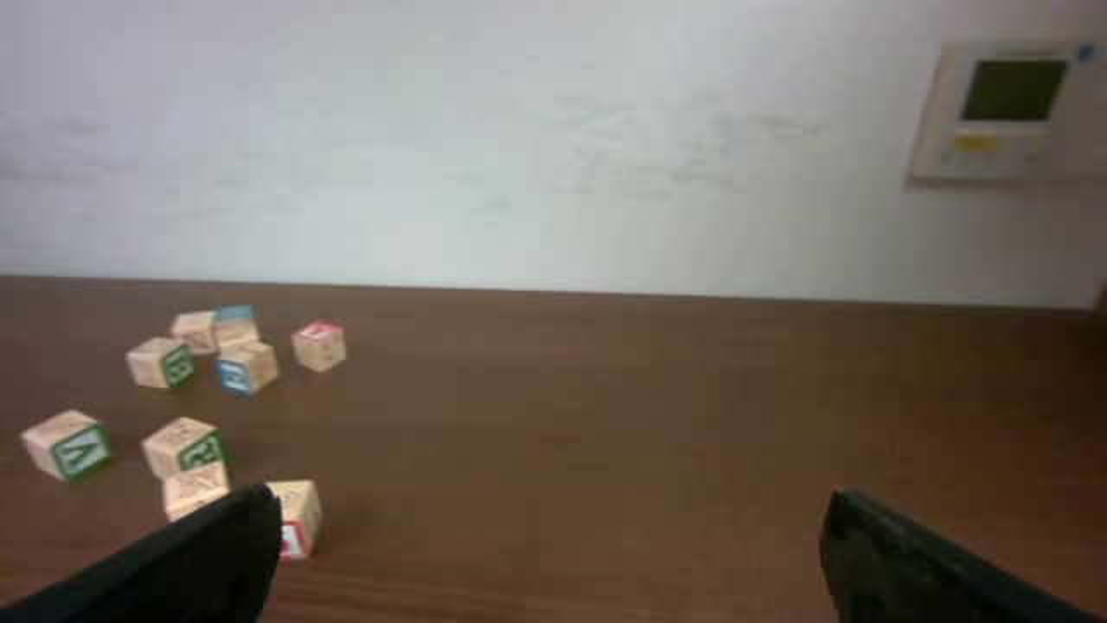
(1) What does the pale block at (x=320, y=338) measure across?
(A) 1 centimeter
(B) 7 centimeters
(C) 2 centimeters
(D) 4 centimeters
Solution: D
